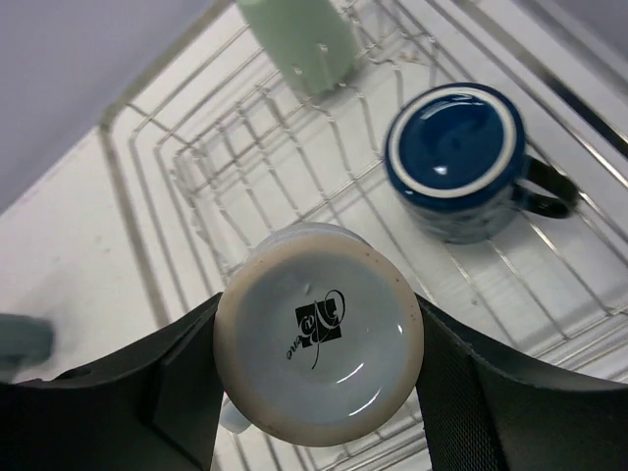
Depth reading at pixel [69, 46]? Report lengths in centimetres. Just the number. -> 50.0
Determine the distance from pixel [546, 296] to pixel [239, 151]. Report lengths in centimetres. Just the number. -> 33.7
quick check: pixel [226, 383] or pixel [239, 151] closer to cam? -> pixel [226, 383]
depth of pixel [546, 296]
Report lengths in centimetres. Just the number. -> 28.6
